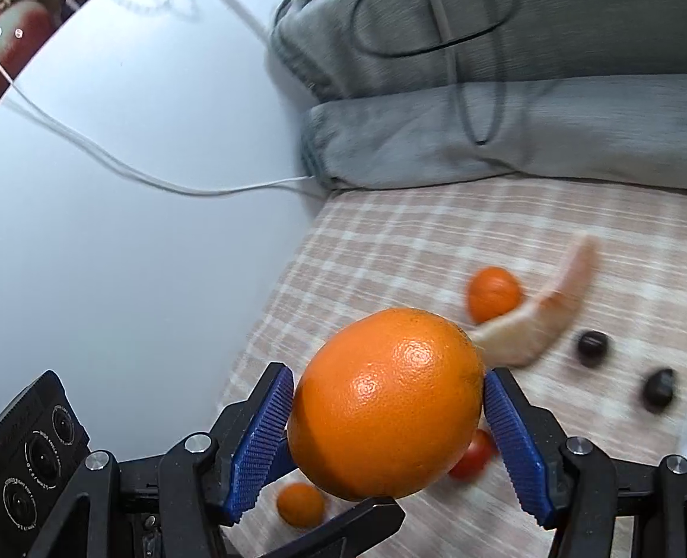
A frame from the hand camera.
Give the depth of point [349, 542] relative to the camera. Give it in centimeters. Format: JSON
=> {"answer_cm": 9.2}
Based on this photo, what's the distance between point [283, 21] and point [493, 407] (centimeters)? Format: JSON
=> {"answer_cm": 41.7}
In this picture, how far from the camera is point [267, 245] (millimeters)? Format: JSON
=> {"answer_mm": 438}
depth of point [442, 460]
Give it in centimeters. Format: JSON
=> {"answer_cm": 9.8}
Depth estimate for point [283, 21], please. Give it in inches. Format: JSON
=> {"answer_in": 13.1}
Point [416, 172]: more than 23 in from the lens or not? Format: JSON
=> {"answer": false}
